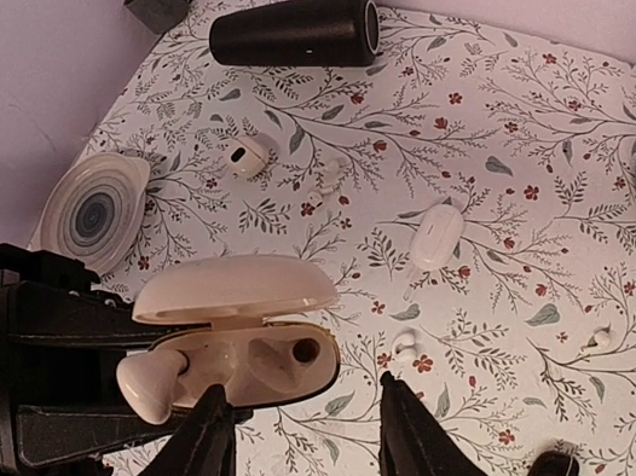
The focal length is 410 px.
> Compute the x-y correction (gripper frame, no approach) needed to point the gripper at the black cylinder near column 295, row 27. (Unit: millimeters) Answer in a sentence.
Aligning the claw with the black cylinder near column 295, row 27 in the end effector's frame takes 4 mm to the left and 65 mm up.
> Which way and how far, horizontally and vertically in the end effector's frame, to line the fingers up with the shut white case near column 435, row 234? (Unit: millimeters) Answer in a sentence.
Aligning the claw with the shut white case near column 435, row 234 in the gripper's frame takes 124 mm to the right and 104 mm down.
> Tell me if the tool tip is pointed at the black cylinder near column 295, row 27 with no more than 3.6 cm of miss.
No
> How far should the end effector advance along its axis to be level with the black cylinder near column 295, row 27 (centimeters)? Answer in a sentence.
The approach depth from the fingertips to the black cylinder near column 295, row 27 is about 43.7 cm.
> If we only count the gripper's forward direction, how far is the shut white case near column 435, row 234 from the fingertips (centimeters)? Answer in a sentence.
The along-axis distance from the fingertips to the shut white case near column 435, row 234 works out to 24.7 cm.
